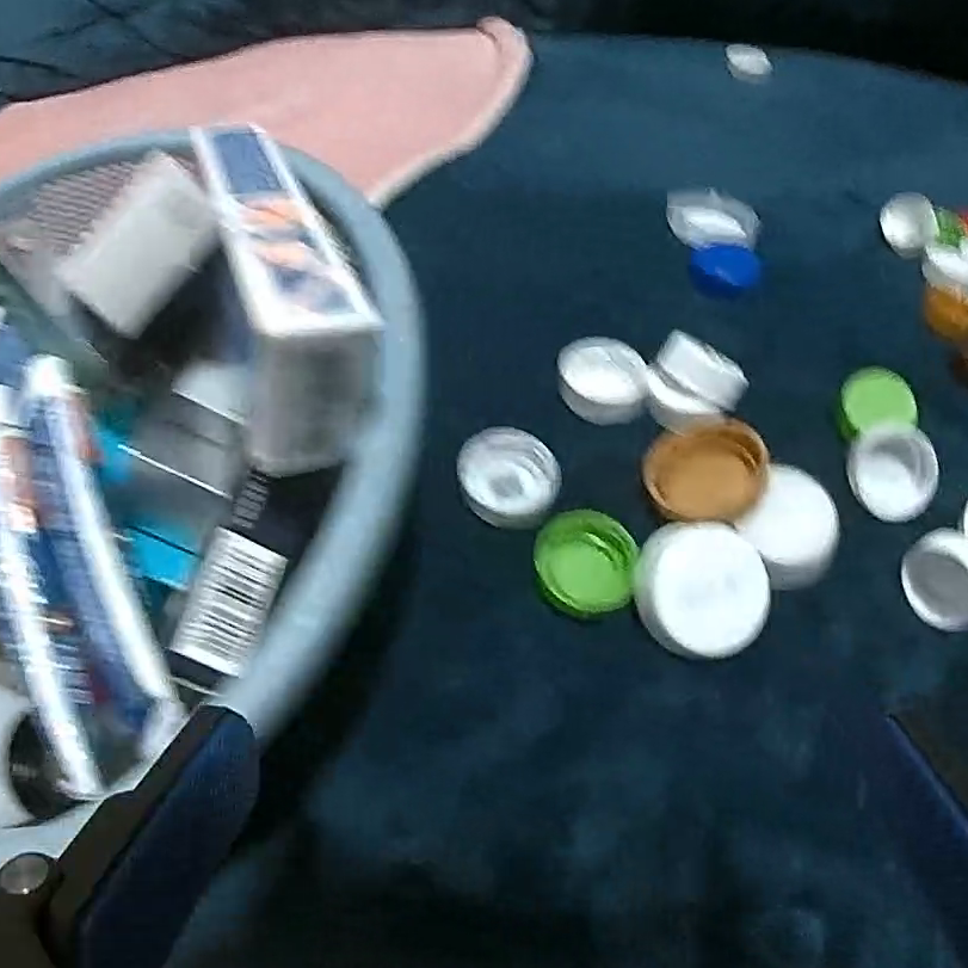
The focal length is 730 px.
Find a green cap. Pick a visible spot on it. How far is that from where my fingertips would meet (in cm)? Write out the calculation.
Where the fingertips would meet: at (574, 697), depth: about 13.1 cm
Green cap: at (586, 561), depth: about 21.6 cm
Forward = object depth - fingertip depth = 21.6 - 13.1 = 8.5 cm
Right of the fingertips: about 0.4 cm
Down from the fingertips: about -1.9 cm
Distance = sqrt(forward^2 + right^2 + down^2) = sqrt(8.5^2 + 0.4^2 + (-1.9)^2) = 8.7 cm
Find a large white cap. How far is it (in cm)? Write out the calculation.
Position in the image: (702, 589)
Opposite edges: (703, 523), (703, 659)
Span in pixels = 659 - 523 = 136 px
Physical span: about 3.9 cm
Distance from the camera = focal length * physical span / span in pixels = 730 * 3.9 / 136 = 20.9 cm
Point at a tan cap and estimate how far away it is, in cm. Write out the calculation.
Position in the image: (706, 467)
Opposite edges: (642, 469), (767, 472)
Span in pixels = sqrt((767 - 642)^2 + (472 - 469)^2) = 125 px
Physical span: about 3.9 cm
Distance from the camera = focal length * physical span / span in pixels = 730 * 3.9 / 125 = 22.8 cm
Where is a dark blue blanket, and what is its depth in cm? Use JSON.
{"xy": [630, 846], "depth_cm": 17.7}
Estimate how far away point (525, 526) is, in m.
0.226
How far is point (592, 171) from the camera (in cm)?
34.3
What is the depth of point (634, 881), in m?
0.172
